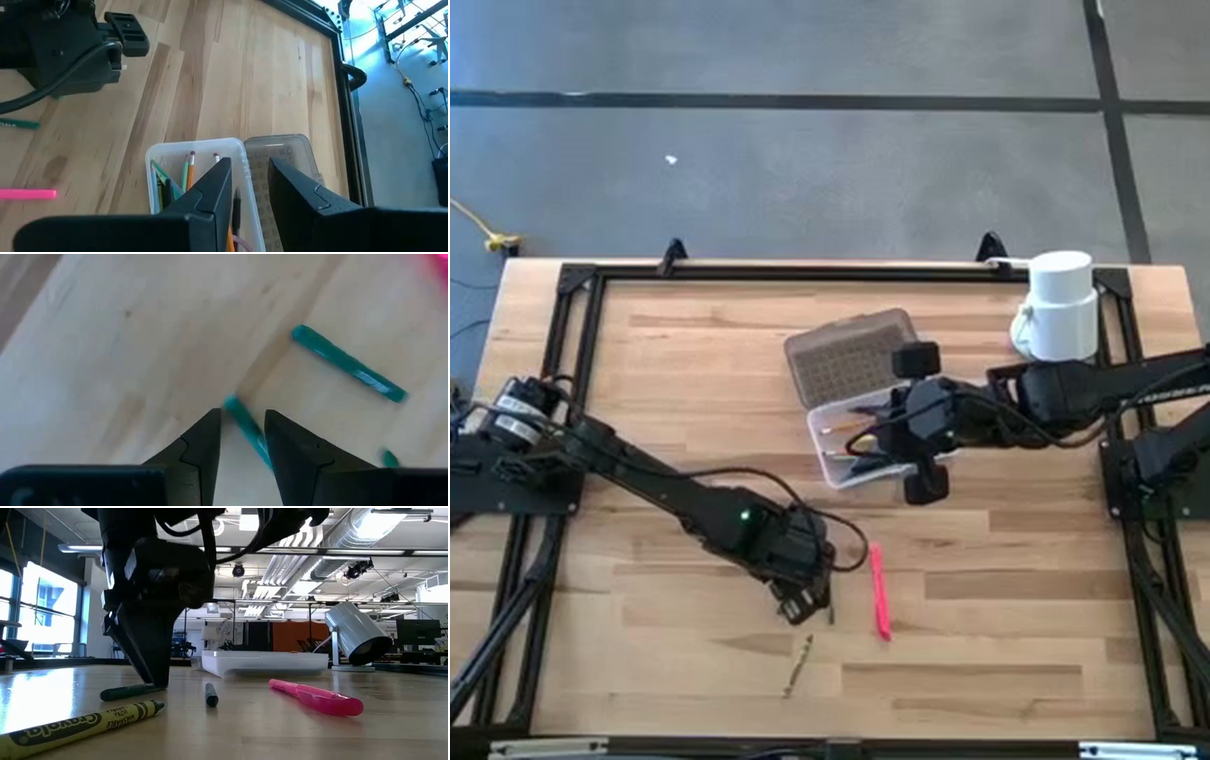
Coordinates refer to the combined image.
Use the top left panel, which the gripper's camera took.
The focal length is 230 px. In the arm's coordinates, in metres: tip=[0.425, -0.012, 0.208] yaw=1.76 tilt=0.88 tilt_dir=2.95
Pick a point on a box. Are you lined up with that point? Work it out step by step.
Box: at (160, 160)
Going straight down, the gripper lands at: (166, 205)
Error right in the picture ≈ -0.016 m
Error up in the picture ≈ 0.053 m
Picture right, in the arm's axes = (cos(yaw), sin(yaw)) = (cos(1.76), sin(1.76)) = (-0.188, 0.982)
Picture up, in the arm's axes = (-sin(yaw), cos(yaw)) = (-0.982, -0.188)
Move = error right · picture right + error up · picture up = -0.016 · (-0.188, 0.982) + 0.053 · (-0.982, -0.188) = (-0.049, -0.026) m
Goal = tip + move = (0.425, -0.012) + (-0.049, -0.026) = (0.376, -0.038) m
Length of the move = √((-0.049)² + (-0.026)²) = 0.055 m
Lined up (within 0.02 m)? 0.055 ≥ 0.02, so no
